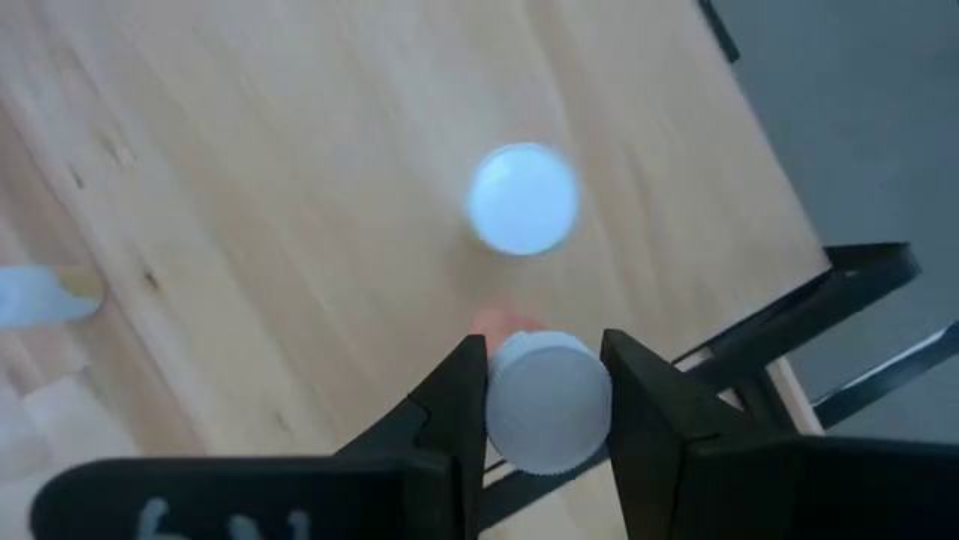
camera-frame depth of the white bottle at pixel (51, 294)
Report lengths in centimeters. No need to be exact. Depth: 26 centimeters.
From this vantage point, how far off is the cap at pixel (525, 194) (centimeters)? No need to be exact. It's roughly 11 centimeters from the lens.
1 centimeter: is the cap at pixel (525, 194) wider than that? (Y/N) Y.
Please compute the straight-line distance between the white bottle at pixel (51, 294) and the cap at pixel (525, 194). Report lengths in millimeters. The distance is about 289 millimeters.
